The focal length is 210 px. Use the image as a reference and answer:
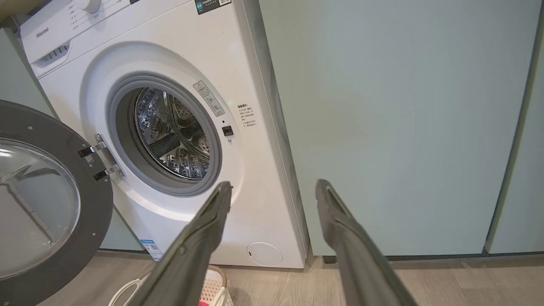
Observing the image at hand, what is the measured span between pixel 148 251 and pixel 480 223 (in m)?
1.016

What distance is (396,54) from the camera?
33.7cm

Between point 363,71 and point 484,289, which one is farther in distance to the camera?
point 484,289

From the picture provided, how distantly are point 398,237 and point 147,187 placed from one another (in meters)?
0.714

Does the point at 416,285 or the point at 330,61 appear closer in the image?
the point at 330,61

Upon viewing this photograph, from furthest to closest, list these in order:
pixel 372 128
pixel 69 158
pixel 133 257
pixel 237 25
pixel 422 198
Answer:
pixel 133 257
pixel 69 158
pixel 422 198
pixel 372 128
pixel 237 25

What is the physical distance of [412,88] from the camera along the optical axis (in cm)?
35.5

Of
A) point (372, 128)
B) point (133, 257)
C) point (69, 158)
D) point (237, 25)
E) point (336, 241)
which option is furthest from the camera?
point (133, 257)

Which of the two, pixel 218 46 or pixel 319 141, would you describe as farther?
pixel 319 141

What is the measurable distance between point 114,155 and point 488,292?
41.58 inches

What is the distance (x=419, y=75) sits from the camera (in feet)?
1.131

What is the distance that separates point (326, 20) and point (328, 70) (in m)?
0.079

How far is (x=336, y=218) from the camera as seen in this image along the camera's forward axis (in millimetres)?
76

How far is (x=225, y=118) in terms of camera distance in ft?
1.523

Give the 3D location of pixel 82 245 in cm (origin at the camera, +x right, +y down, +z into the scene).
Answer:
(-49.7, 23.8, 52.0)

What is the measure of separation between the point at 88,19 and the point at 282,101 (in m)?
0.452

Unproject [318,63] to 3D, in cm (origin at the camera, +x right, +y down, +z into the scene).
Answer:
(8.3, -16.1, 36.6)

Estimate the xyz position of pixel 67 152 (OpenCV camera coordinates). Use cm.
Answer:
(-51.2, -0.4, 49.7)

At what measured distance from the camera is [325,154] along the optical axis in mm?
441

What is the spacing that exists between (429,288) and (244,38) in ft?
2.418

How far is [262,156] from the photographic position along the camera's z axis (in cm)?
46.6

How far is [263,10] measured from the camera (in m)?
0.345

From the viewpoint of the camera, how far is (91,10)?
399 mm
